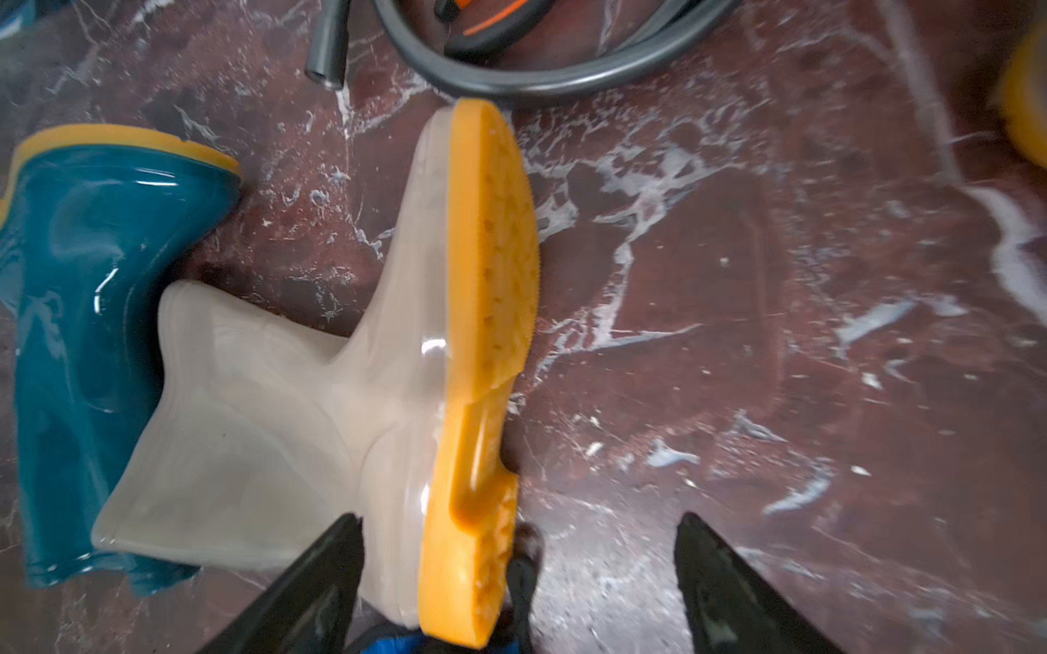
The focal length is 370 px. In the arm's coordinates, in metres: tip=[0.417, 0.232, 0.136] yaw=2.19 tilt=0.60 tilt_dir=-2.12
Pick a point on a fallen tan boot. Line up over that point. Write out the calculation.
Fallen tan boot: at (271, 407)
Where the gripper would land: (573, 436)
Error right in the picture ≈ -0.183 m
Error up in the picture ≈ 0.012 m
Picture right, in the arm's axes = (cos(yaw), sin(yaw)) = (cos(2.19), sin(2.19)) = (-0.580, 0.814)
Picture up, in the arm's axes = (-sin(yaw), cos(yaw)) = (-0.814, -0.580)
Move = error right * picture right + error up * picture up = -0.183 * (-0.580, 0.814) + 0.012 * (-0.814, -0.580) = (0.096, -0.156) m
New position = tip + move = (0.417, 0.232) + (0.096, -0.156) = (0.513, 0.076) m
Distance to move = sqrt(0.096^2 + (-0.156)^2) = 0.183 m
Lined up already (within 0.02 m)? 0.183 >= 0.02, so no
